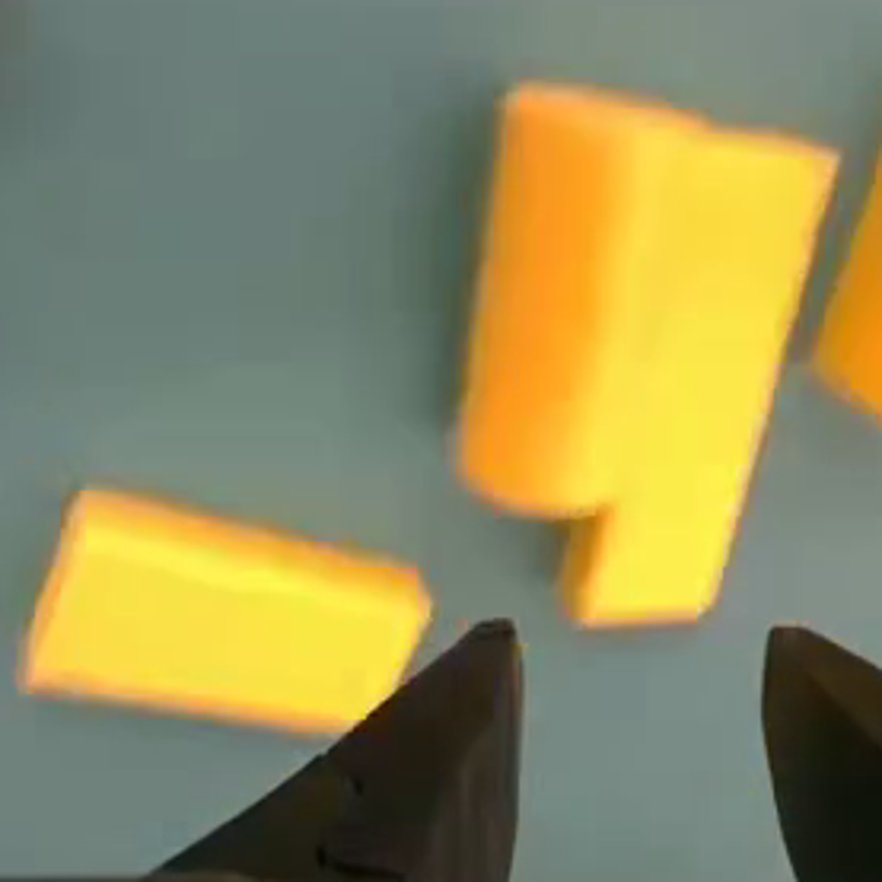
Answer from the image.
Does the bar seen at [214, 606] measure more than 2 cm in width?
Yes.
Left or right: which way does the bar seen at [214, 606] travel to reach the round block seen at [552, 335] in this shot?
right
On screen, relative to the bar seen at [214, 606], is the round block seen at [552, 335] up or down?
up
